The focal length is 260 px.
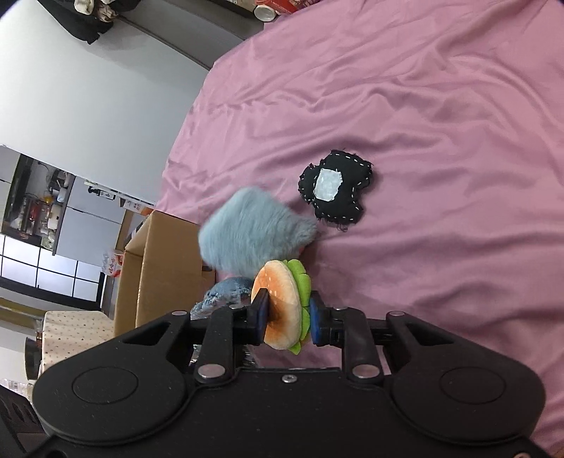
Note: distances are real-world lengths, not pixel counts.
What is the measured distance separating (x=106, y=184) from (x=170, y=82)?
26.48 inches

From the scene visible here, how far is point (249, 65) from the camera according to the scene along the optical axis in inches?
15.83

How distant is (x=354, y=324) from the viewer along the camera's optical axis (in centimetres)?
8.3

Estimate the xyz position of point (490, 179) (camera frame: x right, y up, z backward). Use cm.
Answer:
(12.3, 3.2, -12.4)

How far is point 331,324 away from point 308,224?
0.348ft

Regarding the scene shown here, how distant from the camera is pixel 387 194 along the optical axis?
0.573 feet

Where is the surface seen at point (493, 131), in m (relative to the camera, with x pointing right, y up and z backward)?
(0.136, 0.067, -0.126)

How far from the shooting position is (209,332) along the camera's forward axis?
0.074 metres

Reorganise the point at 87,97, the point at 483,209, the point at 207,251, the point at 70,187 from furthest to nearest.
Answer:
the point at 70,187 → the point at 87,97 → the point at 207,251 → the point at 483,209

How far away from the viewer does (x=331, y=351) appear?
174mm

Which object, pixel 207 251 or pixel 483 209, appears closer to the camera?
pixel 483 209

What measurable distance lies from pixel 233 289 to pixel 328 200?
0.095m

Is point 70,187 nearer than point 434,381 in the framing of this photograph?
No

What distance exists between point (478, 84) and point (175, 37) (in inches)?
61.45

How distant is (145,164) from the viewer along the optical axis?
1.258 m

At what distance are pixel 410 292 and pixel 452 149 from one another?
9.8cm

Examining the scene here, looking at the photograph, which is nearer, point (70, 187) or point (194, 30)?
point (194, 30)

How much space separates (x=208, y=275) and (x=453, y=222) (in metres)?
0.258

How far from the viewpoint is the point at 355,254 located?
0.180 metres

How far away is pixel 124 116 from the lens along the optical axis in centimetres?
110.2

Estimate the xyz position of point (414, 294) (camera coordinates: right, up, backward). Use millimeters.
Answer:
(77, -38, -145)

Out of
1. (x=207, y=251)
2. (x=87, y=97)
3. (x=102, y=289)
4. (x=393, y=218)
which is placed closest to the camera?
(x=393, y=218)

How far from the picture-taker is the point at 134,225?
207.0 cm
